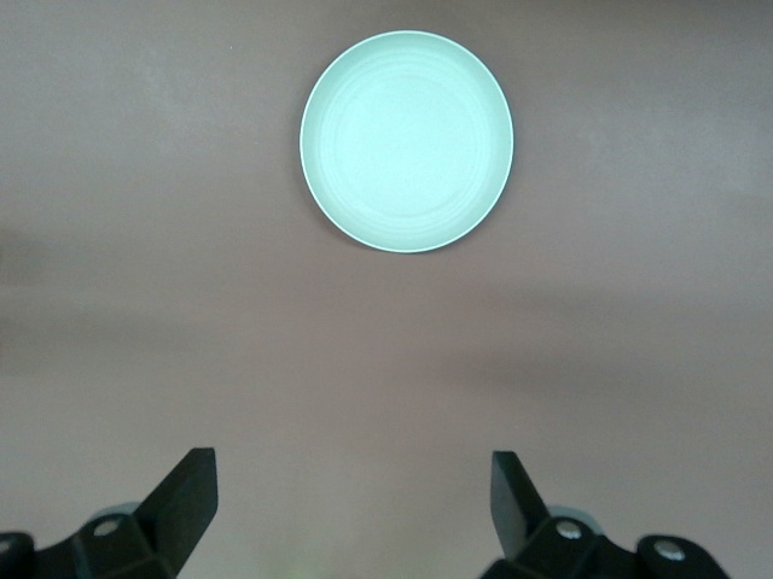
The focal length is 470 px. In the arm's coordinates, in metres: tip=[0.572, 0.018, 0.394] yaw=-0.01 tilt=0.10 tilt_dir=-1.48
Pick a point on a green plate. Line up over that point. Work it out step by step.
Green plate: at (407, 141)
Going straight down, the gripper lands at: (373, 271)
Error right in the image ≈ 0.041 m
Error up in the image ≈ 0.144 m
Image right, in the arm's axes = (cos(yaw), sin(yaw)) = (cos(-0.01), sin(-0.01)) = (1.000, -0.010)
Image up, in the arm's axes = (-sin(yaw), cos(yaw)) = (0.010, 1.000)
Move = error right × image right + error up × image up = 0.041 × (1.000, -0.010) + 0.144 × (0.010, 1.000) = (0.042, 0.144) m
Target = tip + move = (0.572, 0.018) + (0.042, 0.144) = (0.614, 0.162) m
Length of the move = √(0.042² + 0.144²) = 0.150 m
Lined up to begin with (within 0.02 m)? 0.150 ≥ 0.02, so no
